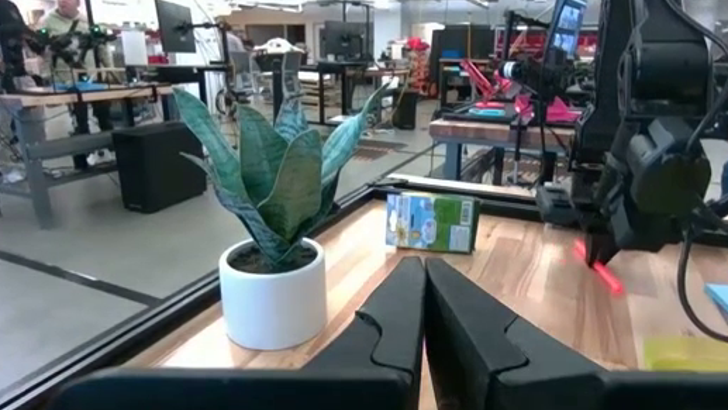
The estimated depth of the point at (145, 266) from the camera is 100.4in.
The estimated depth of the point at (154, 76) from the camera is 156.5in.
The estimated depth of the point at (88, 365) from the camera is 14.8in.
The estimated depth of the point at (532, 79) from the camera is 60.1in.
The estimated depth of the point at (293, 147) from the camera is 12.7in.
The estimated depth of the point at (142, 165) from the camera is 133.1in.
